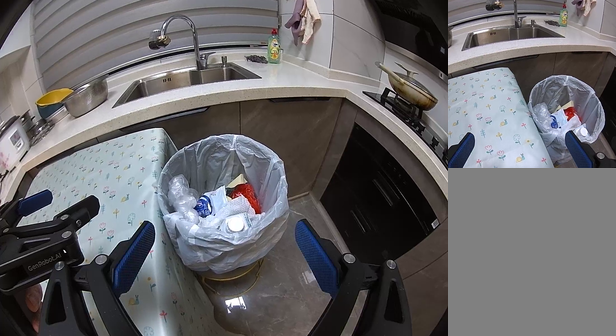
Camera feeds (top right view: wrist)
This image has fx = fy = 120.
The flowered tablecloth located at [462, 112] appears at a camera distance of 28 cm.
The depth of the steel sink located at [509, 35] exceeds that of point [482, 84] by 49 cm.
As for the kitchen counter located at [518, 52] and point [583, 92], the farther away is the kitchen counter located at [518, 52].
